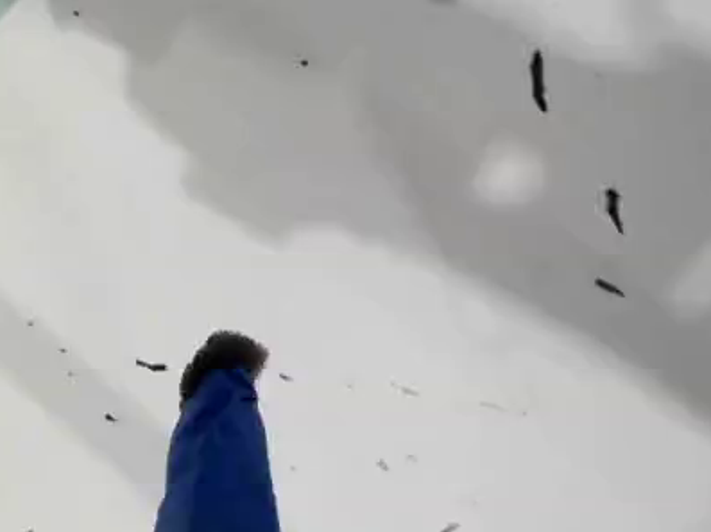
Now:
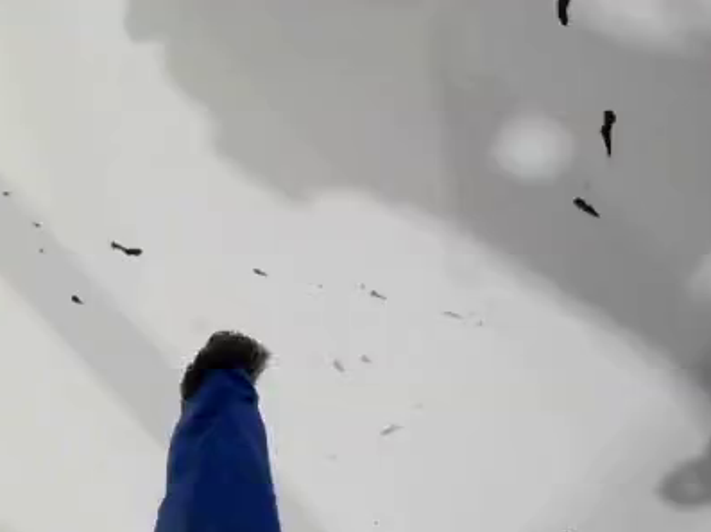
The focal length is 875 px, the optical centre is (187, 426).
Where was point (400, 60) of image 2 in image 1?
[393, 158]
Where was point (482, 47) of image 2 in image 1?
[475, 136]
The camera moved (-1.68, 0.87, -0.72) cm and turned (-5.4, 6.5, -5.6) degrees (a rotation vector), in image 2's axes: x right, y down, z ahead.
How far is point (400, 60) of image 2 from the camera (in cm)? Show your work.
Match in image 1: (393, 158)
Lens distortion: small
Without the rotation = (393, 158) rotated by (5.4, -6.5, 5.6) degrees = (325, 89)
Disparity in x = 325 - 400 = -75 px
Pixels from centre = 325 - 187 = 138 px
Depth = (focal length * move right - pixels from centre * move ahead) / disparity = (875 * (-1.68) - 138 * (-0.72)) / (-75) = (-1470 - (-99.36)) / (-75) = -1370.64 / (-75) = 18.3 cm
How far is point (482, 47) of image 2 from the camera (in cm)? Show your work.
Match in image 1: (475, 136)
Lens distortion: small
Without the rotation = (475, 136) rotated by (5.4, -6.5, 5.6) degrees = (407, 78)
Disparity in x = 407 - 482 = -75 px
Pixels from centre = 407 - 187 = 220 px
Depth = (focal length * move right - pixels from centre * move ahead) / disparity = (875 * (-1.68) - 220 * (-0.72)) / (-75) = (-1470 - (-158.4)) / (-75) = -1311.6 / (-75) = 17.5 cm
